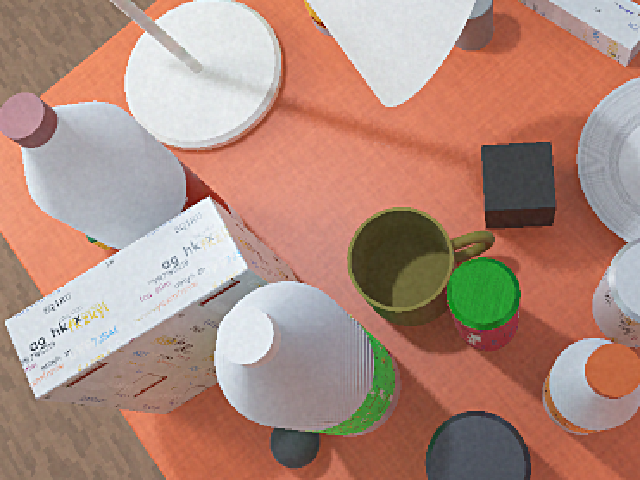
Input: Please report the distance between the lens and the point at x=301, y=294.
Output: 48.9 cm
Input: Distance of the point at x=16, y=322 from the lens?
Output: 56.0 cm
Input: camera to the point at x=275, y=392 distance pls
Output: 46.0 cm
